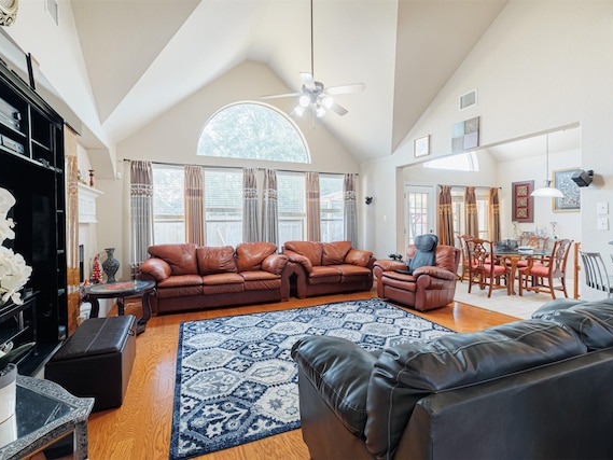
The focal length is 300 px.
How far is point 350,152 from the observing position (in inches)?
261

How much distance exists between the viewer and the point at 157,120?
509 cm

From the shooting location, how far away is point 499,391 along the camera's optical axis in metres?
0.83

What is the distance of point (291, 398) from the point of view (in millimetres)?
2152

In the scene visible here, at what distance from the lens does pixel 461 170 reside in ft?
24.4

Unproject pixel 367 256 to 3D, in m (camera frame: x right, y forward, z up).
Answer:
(1.12, 5.50, -0.50)

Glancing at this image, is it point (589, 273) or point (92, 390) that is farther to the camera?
point (589, 273)

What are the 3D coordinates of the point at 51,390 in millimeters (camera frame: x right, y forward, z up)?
(-1000, 1140, -628)

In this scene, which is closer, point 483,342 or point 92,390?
point 483,342

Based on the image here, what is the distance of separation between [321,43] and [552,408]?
16.6 ft

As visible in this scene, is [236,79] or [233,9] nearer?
[233,9]

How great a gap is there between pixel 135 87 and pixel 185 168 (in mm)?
1942

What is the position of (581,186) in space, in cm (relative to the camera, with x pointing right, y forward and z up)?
(297, 330, 47)

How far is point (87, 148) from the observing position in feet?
13.3

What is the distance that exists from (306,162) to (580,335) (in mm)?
5556

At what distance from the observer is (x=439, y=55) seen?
171 inches

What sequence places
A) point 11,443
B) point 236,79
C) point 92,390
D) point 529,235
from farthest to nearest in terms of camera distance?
point 529,235, point 236,79, point 92,390, point 11,443

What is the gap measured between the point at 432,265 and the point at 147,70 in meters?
4.57

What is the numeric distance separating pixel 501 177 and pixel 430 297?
17.8 feet

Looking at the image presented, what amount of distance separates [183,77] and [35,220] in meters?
2.79

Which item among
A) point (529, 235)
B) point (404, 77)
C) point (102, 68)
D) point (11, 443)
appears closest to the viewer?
point (11, 443)

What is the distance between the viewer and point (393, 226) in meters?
5.87

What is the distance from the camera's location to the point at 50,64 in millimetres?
2356
